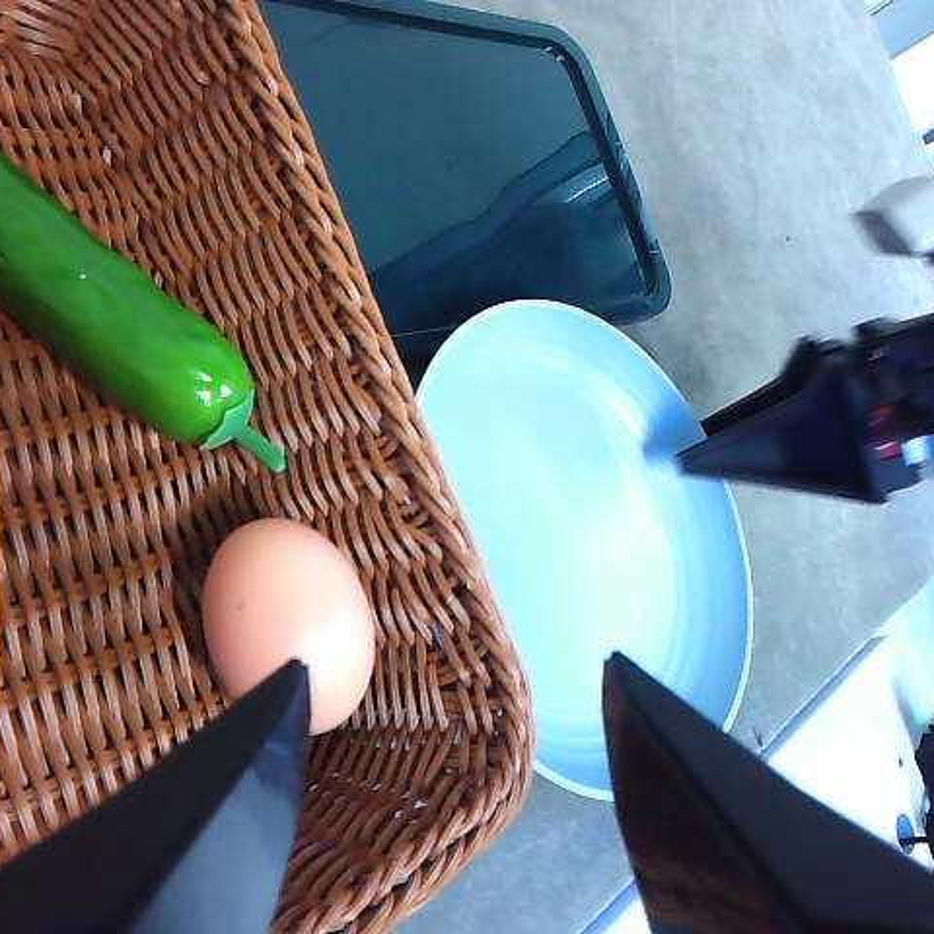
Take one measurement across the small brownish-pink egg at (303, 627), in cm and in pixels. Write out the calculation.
True span ~ 5.1 cm
Endpoints: (202, 585), (375, 657)
Span in the image = sqrt((375 - 202)**2 + (657 - 585)**2) = 187 px
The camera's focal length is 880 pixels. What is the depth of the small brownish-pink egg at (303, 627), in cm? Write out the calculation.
Distance = focal length * true span / span in the image = 880 * 5.1 / 187 = 24.0 cm
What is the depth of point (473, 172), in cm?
40.9
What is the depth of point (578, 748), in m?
0.33
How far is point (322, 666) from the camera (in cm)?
23.2
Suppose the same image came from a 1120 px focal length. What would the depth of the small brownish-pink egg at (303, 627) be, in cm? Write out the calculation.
Distance = focal length * true span / span in the image = 1120 * 5.1 / 187 = 30.5 cm
